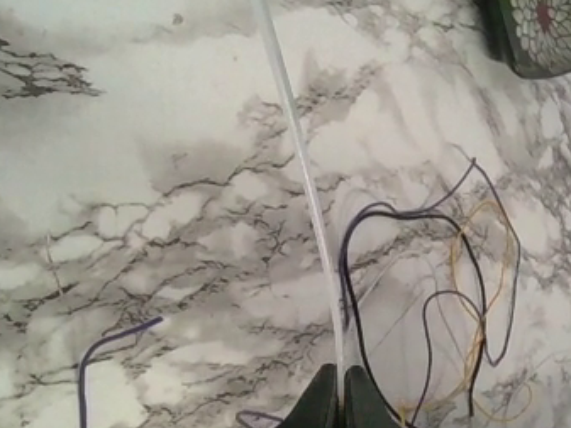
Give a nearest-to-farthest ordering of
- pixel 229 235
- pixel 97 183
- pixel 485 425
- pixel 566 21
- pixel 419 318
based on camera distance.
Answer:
1. pixel 97 183
2. pixel 229 235
3. pixel 419 318
4. pixel 485 425
5. pixel 566 21

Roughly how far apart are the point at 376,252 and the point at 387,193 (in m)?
0.039

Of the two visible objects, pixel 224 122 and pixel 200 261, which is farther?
pixel 224 122

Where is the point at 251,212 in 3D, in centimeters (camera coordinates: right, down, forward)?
(-1.5, 0.0, 31.7)

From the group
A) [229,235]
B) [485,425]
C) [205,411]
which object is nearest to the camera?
[205,411]

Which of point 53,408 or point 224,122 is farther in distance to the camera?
point 224,122

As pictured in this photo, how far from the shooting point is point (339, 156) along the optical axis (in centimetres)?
37.2

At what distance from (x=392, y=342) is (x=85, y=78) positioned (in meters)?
0.226

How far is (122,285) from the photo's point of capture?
261 mm

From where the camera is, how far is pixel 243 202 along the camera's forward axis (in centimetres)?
31.4

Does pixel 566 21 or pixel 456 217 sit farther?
pixel 566 21

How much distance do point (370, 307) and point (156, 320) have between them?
147 millimetres

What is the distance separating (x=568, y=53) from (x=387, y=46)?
285 millimetres

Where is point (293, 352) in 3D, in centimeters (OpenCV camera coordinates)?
(0.4, 6.9, 32.6)

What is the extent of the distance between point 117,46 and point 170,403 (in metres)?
0.143

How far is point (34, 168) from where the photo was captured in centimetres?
24.2

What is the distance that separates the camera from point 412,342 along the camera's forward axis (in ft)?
1.327

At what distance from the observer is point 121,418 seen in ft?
0.826

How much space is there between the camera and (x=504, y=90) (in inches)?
21.50

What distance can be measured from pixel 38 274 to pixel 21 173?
0.035 m

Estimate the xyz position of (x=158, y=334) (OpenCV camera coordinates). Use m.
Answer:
(-0.051, 0.049, 0.269)

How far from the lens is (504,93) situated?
0.546 metres

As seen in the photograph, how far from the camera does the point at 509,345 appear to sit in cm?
50.8
